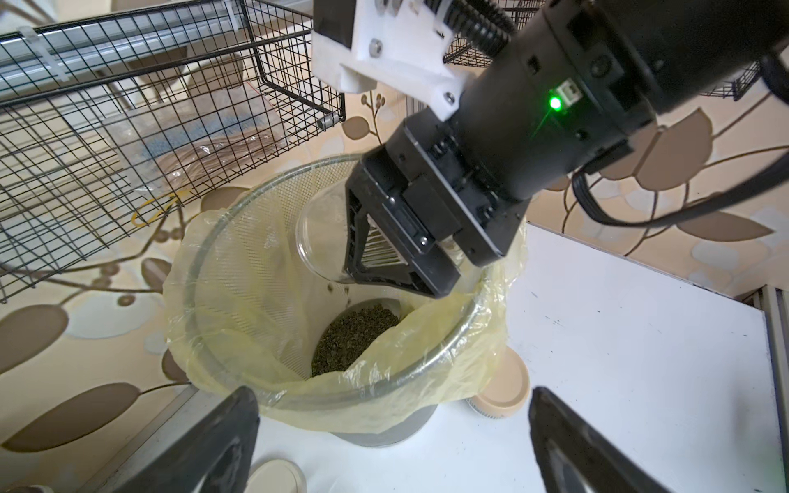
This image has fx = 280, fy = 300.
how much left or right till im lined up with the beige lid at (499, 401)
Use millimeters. 128 millimetres to the right
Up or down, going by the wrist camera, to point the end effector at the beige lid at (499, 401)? Down
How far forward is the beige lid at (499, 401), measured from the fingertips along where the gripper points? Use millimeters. About 153 millimetres
